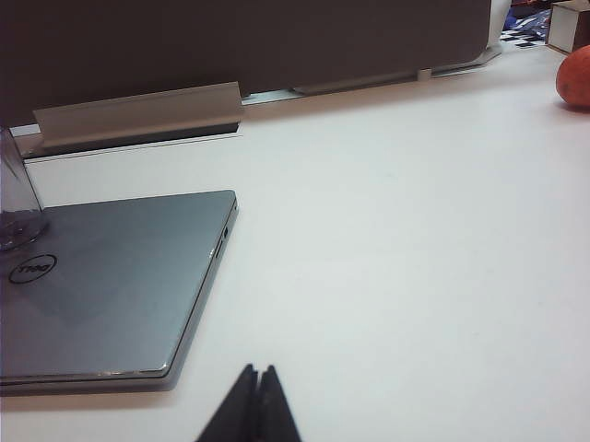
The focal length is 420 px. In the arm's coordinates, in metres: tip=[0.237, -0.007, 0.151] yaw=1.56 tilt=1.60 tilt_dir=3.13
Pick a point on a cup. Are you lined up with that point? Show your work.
Cup: at (17, 203)
Spot straight below the gripper: below the image
Offset right in the image ≈ -0.272 m
Offset up in the image ≈ 0.274 m
Image right, in the arm's axes = (cos(yaw), sin(yaw)) = (cos(1.56), sin(1.56)) = (0.011, 1.000)
Image up, in the arm's axes = (-sin(yaw), cos(yaw)) = (-1.000, 0.011)
Move = offset right · image right + offset up · image up = -0.272 · (0.011, 1.000) + 0.274 · (-1.000, 0.011) = (-0.277, -0.269) m
Target = tip + move = (0.237, -0.007) + (-0.277, -0.269) = (-0.040, -0.276) m
Distance to move = √((-0.277)² + (-0.269)²) = 0.386 m
Lined up (within 0.02 m)? 0.386 ≥ 0.02, so no
